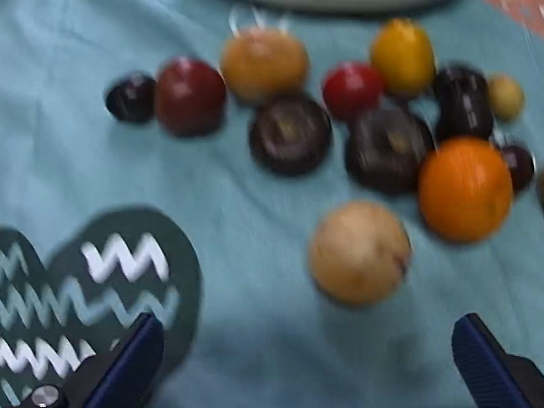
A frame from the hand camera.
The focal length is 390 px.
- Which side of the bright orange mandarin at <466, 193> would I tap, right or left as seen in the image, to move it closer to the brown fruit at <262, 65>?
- right
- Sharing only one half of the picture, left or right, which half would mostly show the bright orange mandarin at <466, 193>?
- right
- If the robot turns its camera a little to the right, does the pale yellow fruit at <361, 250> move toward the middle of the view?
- yes
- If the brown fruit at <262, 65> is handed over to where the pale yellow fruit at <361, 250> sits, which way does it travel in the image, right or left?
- right
